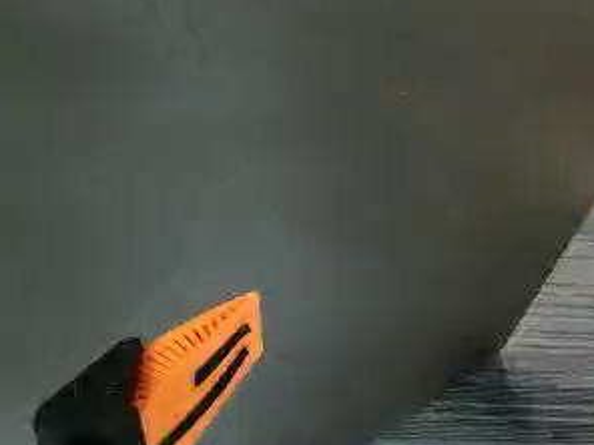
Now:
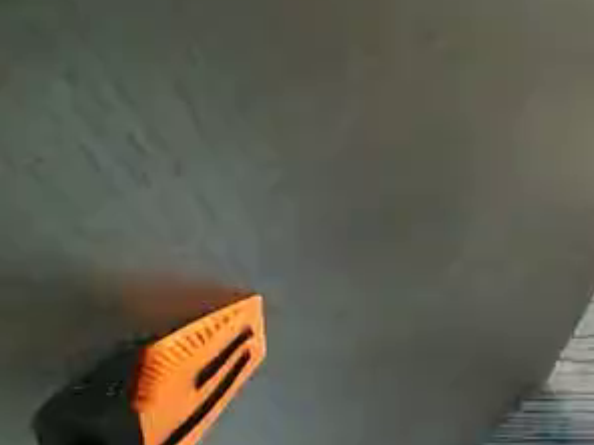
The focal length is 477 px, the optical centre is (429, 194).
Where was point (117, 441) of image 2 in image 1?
on the gripper
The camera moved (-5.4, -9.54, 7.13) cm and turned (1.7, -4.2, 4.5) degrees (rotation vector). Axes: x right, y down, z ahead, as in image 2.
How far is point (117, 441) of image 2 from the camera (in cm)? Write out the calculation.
Same point in image 1: it moves with the camera, so can't triangulate
Depth ≈ 11.1 cm
